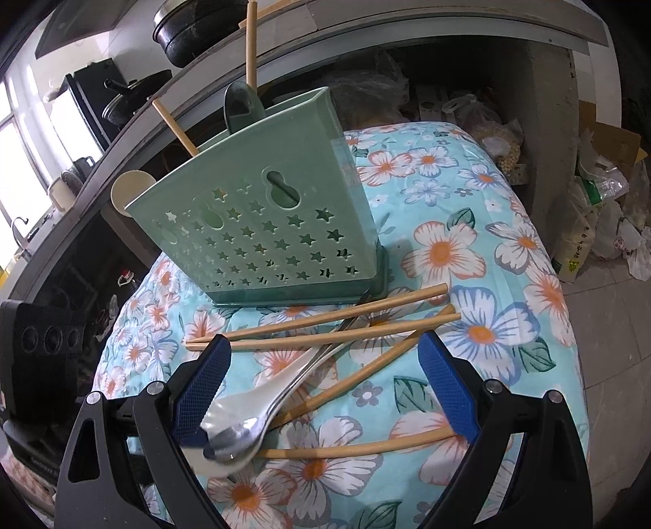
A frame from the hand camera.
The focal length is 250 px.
If I'm looking through this camera, how far away is point (226,111)? -> Roughly 4.5 in.
How far is point (143,162) from where the picture was taken? -> Roughly 20.5 in.
i need the depth for point (203,327) -> Roughly 8.8 in.
